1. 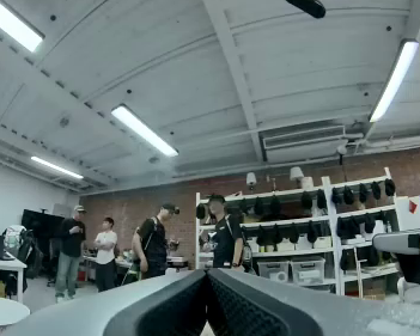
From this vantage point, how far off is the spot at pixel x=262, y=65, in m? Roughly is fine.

Seen from the camera, the spot at pixel x=262, y=65 lies at a depth of 1.8 m.

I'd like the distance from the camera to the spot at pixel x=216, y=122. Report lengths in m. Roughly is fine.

Measured from the camera, the spot at pixel x=216, y=122 is 2.7 m away.

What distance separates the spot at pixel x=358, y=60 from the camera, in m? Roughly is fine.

Relative to the camera, the spot at pixel x=358, y=60 sits at a depth of 1.6 m.

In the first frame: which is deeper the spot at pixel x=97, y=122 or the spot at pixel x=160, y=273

Measured from the camera, the farther of the spot at pixel x=97, y=122 and the spot at pixel x=160, y=273 is the spot at pixel x=97, y=122.

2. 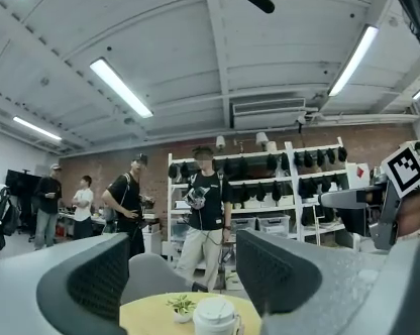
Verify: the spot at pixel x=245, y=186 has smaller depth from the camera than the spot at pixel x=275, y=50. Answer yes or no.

No.

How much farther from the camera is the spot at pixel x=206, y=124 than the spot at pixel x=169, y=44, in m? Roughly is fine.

Subtracting the depth of the spot at pixel x=169, y=44 from that of the spot at pixel x=206, y=124 gives 1.9 m.

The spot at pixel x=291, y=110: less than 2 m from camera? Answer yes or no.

No.

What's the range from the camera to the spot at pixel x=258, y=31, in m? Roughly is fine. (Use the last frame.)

The distance from the camera to the spot at pixel x=258, y=31 is 1.4 m.

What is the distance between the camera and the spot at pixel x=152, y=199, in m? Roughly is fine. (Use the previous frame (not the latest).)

The range from the camera to the spot at pixel x=152, y=199 is 4.1 m.

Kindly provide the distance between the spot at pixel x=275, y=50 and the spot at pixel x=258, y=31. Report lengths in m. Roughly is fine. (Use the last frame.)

The segment joining the spot at pixel x=275, y=50 and the spot at pixel x=258, y=31 has a length of 0.4 m.

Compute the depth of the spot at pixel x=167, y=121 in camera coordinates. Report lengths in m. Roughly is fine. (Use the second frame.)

The spot at pixel x=167, y=121 has a depth from the camera of 3.2 m.

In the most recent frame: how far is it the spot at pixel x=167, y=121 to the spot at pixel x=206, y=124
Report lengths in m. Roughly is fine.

The spot at pixel x=206, y=124 lies at a distance from the spot at pixel x=167, y=121 of about 0.9 m.

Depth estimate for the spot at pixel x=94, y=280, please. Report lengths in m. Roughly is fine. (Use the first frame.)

The spot at pixel x=94, y=280 sits 3.7 m from the camera.

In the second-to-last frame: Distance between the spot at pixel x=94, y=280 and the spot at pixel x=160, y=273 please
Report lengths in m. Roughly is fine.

In the real scene, the spot at pixel x=94, y=280 and the spot at pixel x=160, y=273 are separated by 3.4 m, point to point.

